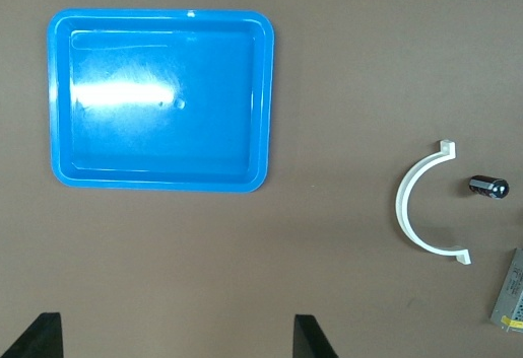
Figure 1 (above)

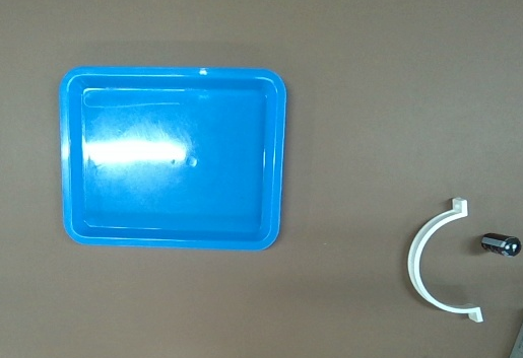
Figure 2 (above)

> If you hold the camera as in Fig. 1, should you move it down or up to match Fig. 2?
up
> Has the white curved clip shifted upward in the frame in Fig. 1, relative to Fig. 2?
yes
